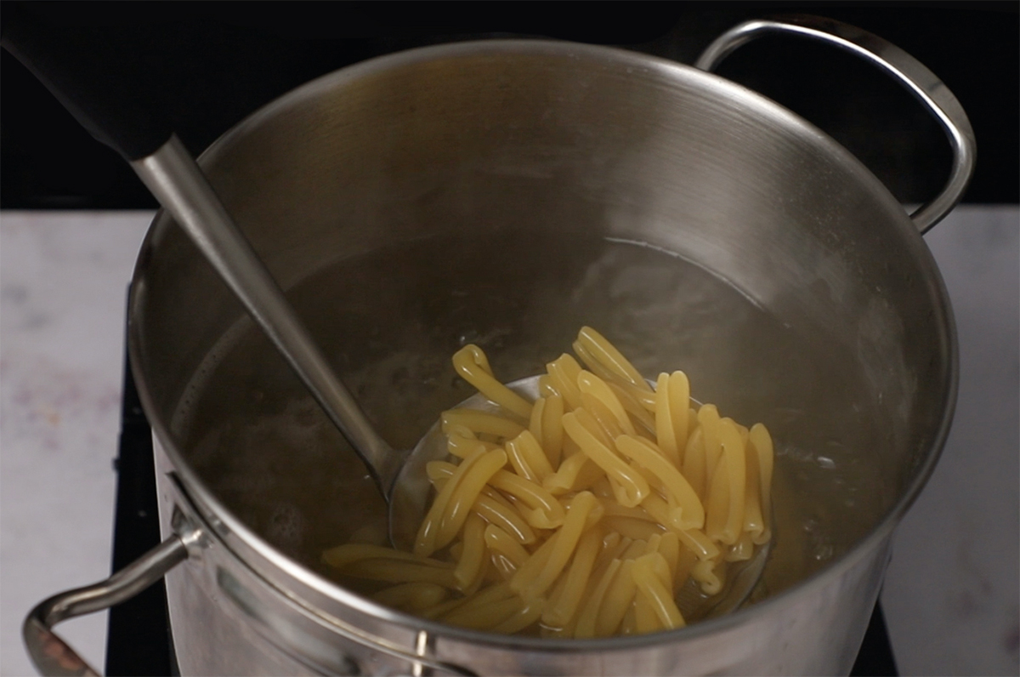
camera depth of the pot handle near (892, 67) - 612 mm
